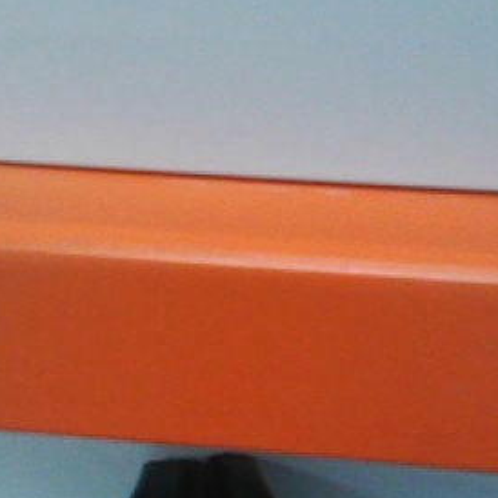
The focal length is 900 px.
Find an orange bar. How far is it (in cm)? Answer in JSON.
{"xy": [195, 322], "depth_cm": 8.8}
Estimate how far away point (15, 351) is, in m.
0.09
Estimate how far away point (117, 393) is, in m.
0.09
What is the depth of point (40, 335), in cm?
9.0
